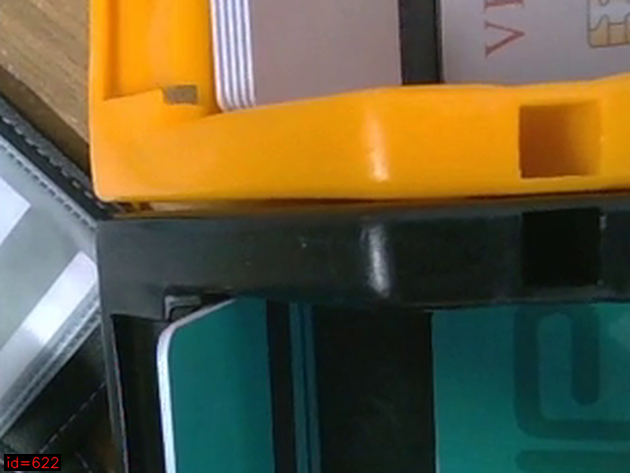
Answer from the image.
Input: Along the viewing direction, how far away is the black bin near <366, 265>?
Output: Around 7.9 cm.
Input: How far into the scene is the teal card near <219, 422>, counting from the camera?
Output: Looks like 9.5 cm.
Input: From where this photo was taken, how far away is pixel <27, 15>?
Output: Maybe 15.4 cm.
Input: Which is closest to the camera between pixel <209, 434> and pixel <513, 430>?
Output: Pretty sure it's pixel <209, 434>.
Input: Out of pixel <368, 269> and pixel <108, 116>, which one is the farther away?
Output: The more distant is pixel <108, 116>.
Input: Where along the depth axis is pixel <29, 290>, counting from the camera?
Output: Somewhere near 14.6 cm.
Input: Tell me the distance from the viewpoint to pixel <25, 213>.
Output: Close to 14.5 cm.
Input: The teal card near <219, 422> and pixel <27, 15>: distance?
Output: The distance is about 9.9 cm.
